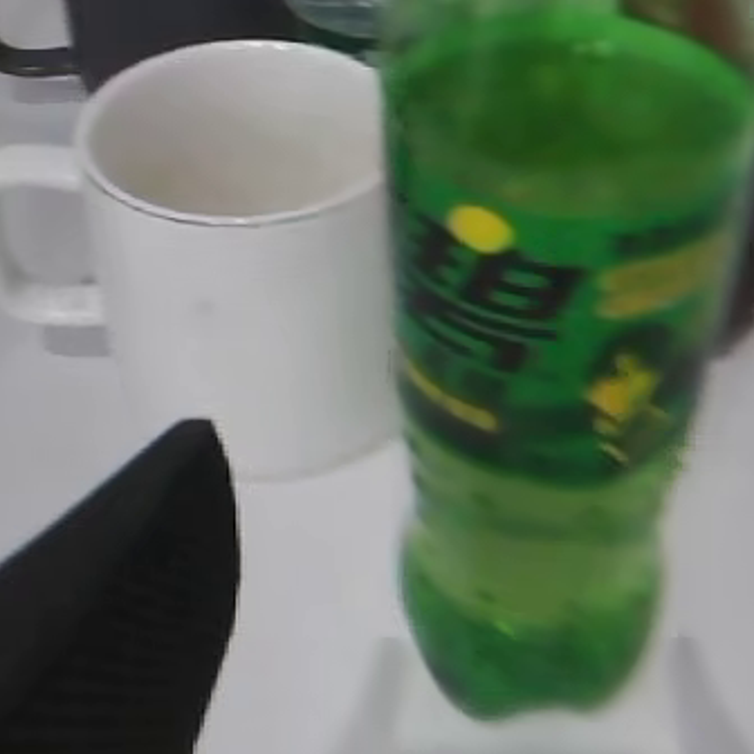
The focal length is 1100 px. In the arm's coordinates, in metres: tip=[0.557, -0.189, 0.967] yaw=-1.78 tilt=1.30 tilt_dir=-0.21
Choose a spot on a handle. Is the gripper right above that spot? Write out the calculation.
Handle: at (19, 167)
Where the gripper would land: below the image
Gap right in the image ≈ -0.120 m
Gap up in the image ≈ 0.150 m
Image right, in the arm's axes = (cos(yaw), sin(yaw)) = (cos(-1.78), sin(-1.78)) = (-0.208, -0.978)
Image up, in the arm's axes = (-sin(yaw), cos(yaw)) = (0.978, -0.208)
Move = gap right · image right + gap up · image up = -0.120 · (-0.208, -0.978) + 0.150 · (0.978, -0.208) = (0.172, 0.086) m
New position = tip + move = (0.557, -0.189) + (0.172, 0.086) = (0.729, -0.103) m
Distance to move = √(0.172² + 0.086²) = 0.192 m
Lined up (within 0.02 m)? 0.192 ≥ 0.02, so no
